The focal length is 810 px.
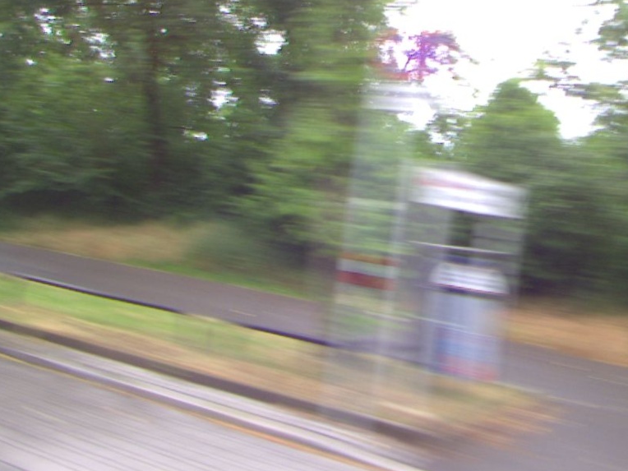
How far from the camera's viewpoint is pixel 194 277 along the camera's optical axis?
15.3 metres

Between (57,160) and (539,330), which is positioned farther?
(57,160)

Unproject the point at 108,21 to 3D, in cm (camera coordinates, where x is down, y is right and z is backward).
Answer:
(-458, -451, -1872)

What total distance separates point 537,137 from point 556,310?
106 inches

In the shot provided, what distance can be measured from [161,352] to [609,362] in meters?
5.95

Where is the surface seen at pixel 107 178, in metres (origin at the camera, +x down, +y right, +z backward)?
(-1.25, -4.72, -19.34)

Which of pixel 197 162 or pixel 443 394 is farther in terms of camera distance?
pixel 197 162

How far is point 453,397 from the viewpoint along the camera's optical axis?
7.11 meters

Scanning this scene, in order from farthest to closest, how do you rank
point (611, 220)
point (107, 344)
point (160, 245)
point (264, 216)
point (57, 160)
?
point (57, 160), point (160, 245), point (264, 216), point (611, 220), point (107, 344)

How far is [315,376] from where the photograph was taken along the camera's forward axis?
732 cm

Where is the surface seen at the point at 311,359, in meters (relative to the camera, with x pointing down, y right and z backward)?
(1.18, -0.01, -8.04)

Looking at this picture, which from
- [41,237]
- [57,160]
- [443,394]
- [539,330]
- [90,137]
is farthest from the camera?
[90,137]

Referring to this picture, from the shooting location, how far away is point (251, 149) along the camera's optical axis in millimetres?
19589

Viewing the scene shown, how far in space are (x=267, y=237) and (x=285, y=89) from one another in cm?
317

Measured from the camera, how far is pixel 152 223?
64.2ft

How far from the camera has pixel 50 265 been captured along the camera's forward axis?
15.5 metres

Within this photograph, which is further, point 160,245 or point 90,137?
point 90,137

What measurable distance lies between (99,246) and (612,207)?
10.6m

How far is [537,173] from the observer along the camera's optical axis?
12.3 meters

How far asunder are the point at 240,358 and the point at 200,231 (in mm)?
9651

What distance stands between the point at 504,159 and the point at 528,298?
7.50ft

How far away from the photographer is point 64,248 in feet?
59.5

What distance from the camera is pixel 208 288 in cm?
1411
